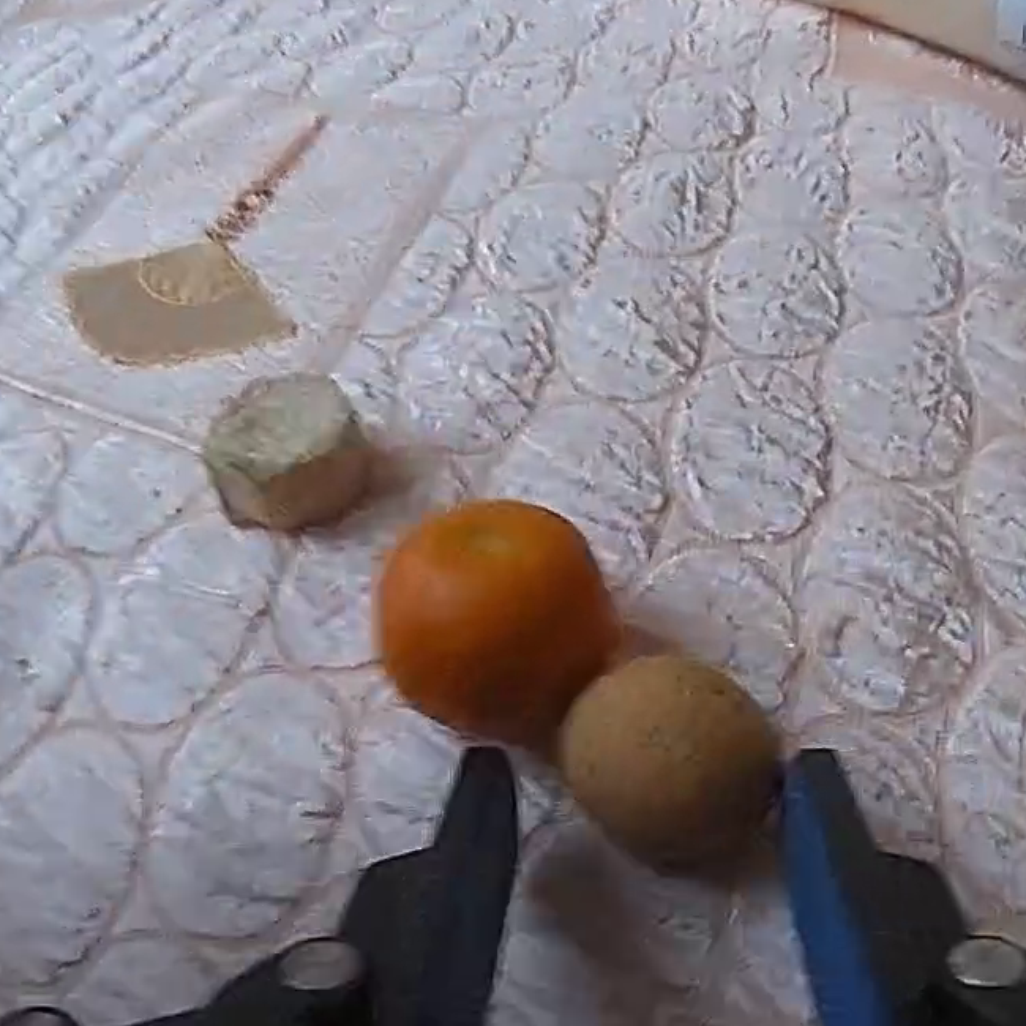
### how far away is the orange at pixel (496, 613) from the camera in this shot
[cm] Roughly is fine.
12cm

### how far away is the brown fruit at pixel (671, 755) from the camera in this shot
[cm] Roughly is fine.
12cm

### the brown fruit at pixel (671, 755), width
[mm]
27mm

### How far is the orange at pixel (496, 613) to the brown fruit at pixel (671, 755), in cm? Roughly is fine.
3cm

